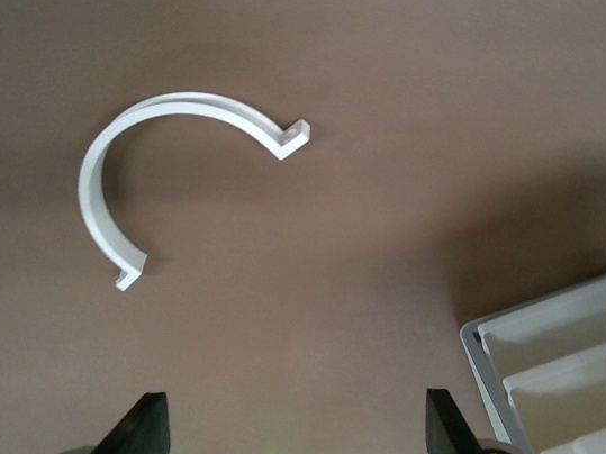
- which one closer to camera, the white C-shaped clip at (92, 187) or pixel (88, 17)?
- Pixel (88, 17).
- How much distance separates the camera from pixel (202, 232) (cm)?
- 35.7 cm.
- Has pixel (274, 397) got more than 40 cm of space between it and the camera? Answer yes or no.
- Yes.
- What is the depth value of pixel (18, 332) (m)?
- 0.403 m.
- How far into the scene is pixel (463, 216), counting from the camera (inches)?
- 14.4 in.
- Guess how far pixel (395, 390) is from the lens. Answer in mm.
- 492 mm.
